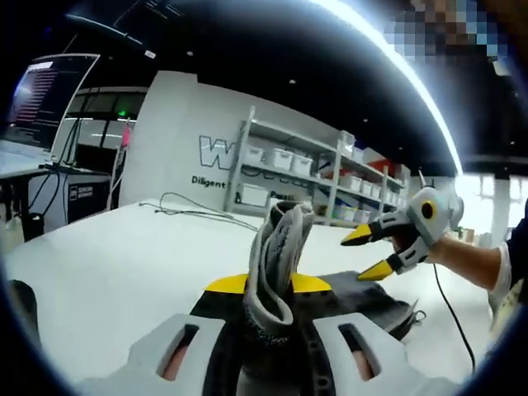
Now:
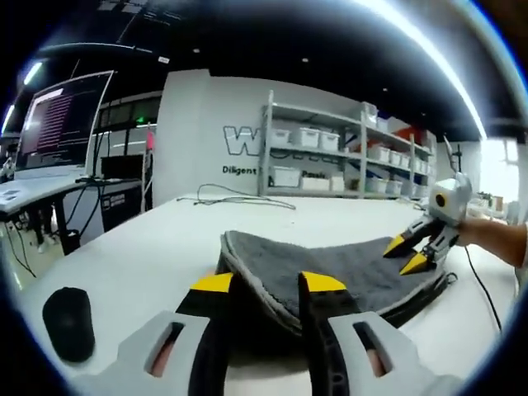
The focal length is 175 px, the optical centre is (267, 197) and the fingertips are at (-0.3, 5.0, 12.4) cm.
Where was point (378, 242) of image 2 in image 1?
[341, 277]
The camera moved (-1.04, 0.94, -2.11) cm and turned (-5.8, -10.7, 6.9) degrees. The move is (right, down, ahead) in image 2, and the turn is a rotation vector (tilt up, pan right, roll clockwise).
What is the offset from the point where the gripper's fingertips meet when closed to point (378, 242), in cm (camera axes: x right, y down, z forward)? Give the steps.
Same point in image 1: (341, 277)
Lens distortion: too large to triangulate
Estimated depth ≈ 27.8 cm
Right of the camera ≈ 21.2 cm
Down from the camera ≈ 8.7 cm
Offset = (right, down, depth) - fingertips = (21.2, 8.7, 27.8) - (-0.3, 5.0, 12.4) = (21.5, 3.7, 15.4) cm
Is that point where the fingertips would close? no
